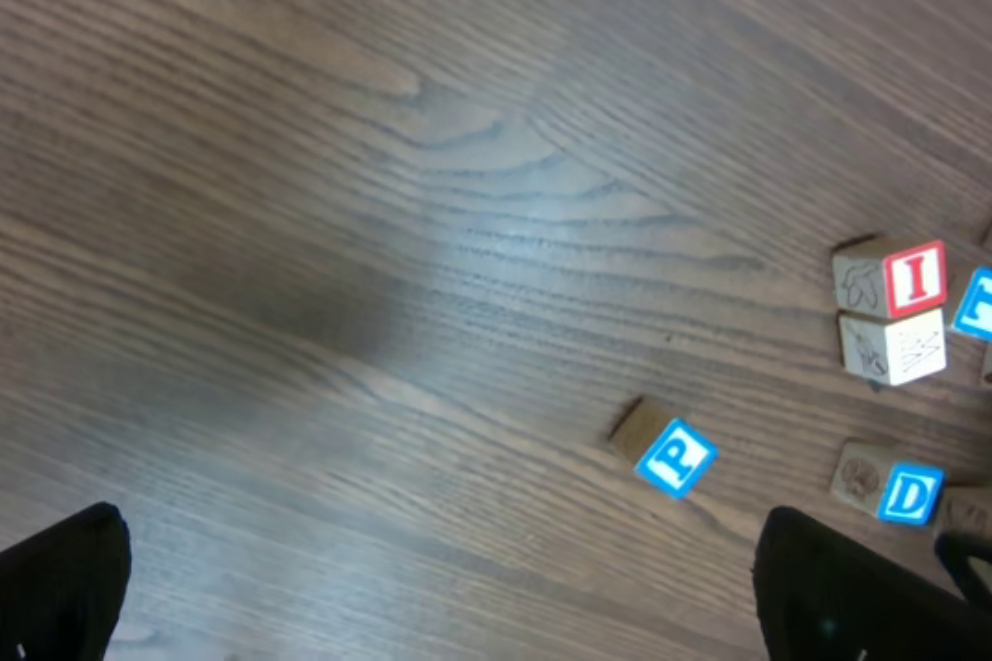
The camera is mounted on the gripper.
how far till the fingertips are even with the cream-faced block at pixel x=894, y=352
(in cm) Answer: 17.6 cm
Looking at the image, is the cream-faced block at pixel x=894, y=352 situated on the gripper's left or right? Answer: Right
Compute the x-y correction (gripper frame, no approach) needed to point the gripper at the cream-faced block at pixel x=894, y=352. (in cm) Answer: Right 21.7 cm, down 6.0 cm
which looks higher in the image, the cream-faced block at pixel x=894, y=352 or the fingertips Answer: The cream-faced block at pixel x=894, y=352
